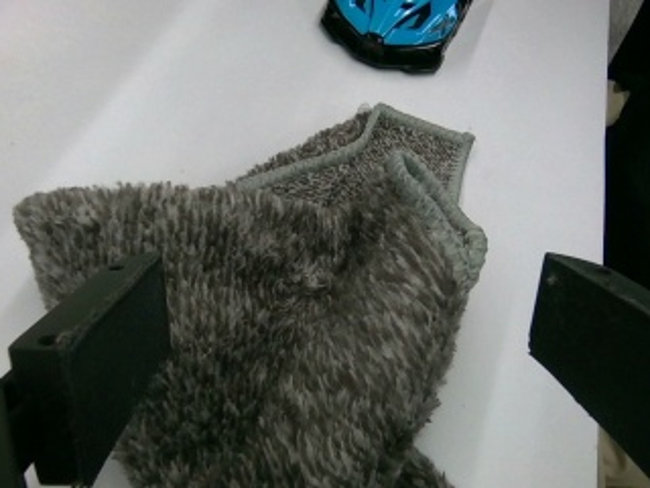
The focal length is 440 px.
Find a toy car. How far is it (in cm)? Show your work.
Location: (395, 33)
Endpoints: (332, 36), (451, 36)
Apparent size = 451 - 332 = 119 px
Actual size ≈ 6.0 cm
Distance = focal length · actual size / apparent size = 440 · 6.0 / 119 = 22.2 cm
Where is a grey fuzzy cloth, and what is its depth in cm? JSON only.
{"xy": [323, 253], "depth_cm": 14.5}
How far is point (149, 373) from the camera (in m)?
0.085
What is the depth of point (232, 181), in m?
0.189
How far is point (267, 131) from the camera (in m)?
0.203
